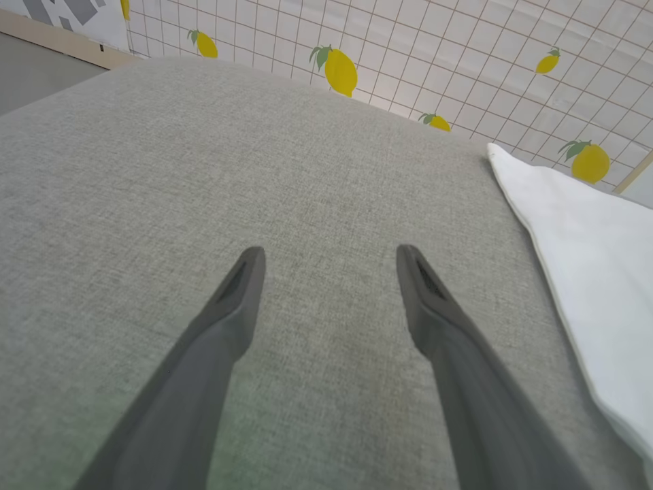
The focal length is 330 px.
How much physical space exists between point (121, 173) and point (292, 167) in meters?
0.09

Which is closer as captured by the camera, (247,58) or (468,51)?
(468,51)

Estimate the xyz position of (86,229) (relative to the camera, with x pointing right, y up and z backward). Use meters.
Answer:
(-0.096, 0.006, -0.129)

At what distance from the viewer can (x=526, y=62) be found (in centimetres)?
61.8

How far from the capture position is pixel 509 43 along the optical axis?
23.82 inches

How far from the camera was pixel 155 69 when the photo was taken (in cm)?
25.7

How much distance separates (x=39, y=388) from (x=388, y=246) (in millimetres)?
135

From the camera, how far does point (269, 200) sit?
0.534 feet

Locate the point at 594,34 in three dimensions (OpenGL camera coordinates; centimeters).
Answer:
(46.7, 36.6, -55.9)

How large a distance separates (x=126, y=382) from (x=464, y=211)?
17.8 cm

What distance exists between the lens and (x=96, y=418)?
89mm

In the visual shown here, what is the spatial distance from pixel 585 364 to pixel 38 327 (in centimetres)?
19.6

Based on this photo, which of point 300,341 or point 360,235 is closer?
point 300,341

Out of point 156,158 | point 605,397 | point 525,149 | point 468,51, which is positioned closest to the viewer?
point 605,397

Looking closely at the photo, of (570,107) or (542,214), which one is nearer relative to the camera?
(542,214)

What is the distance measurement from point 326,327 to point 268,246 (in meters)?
0.04

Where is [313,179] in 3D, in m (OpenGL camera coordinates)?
(-0.007, 0.036, -0.182)

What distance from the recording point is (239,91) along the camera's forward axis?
0.807ft

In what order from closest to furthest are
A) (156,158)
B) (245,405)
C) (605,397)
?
(245,405) → (605,397) → (156,158)

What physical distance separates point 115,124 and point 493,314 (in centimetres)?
21.9

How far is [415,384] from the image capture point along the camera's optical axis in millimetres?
115

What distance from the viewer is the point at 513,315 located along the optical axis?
0.14 meters

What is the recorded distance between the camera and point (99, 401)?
0.302ft
